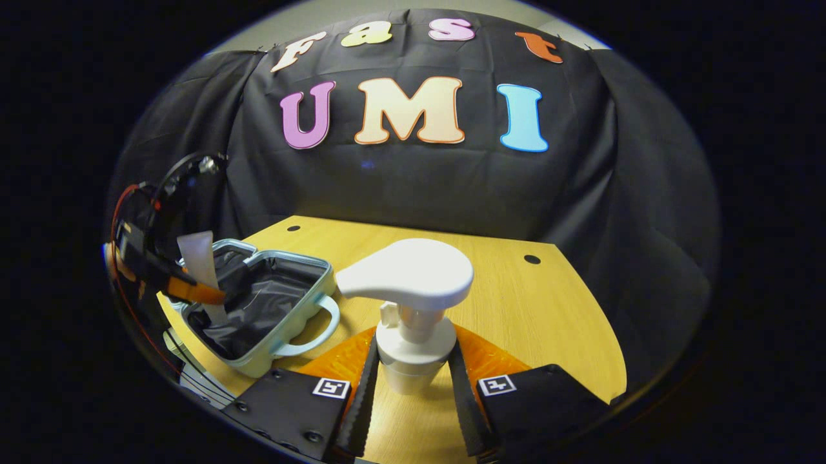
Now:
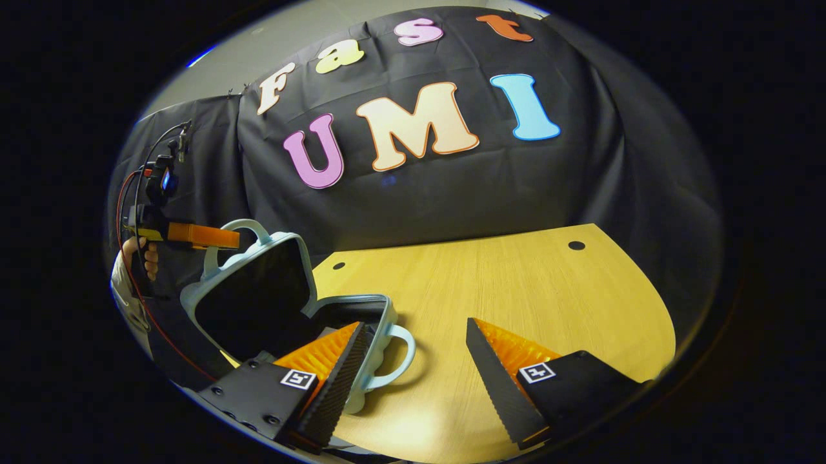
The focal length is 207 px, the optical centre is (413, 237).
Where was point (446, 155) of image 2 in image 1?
[428, 143]
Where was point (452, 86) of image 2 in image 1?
[457, 83]
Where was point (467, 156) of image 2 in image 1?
[448, 150]
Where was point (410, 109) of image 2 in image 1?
[410, 94]
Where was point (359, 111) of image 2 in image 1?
[361, 85]
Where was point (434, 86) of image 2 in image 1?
[441, 79]
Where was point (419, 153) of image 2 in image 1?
[403, 136]
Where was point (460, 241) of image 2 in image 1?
[417, 231]
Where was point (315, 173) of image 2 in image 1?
[299, 133]
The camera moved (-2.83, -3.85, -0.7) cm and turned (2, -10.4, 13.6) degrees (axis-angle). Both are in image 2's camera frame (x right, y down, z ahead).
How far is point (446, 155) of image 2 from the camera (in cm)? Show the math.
Match in image 1: (428, 143)
Lens distortion: too large to triangulate
Estimated depth ≈ 63.8 cm
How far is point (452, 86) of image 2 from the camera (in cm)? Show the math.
Match in image 1: (457, 83)
Lens distortion: too large to triangulate
Estimated depth ≈ 52.6 cm
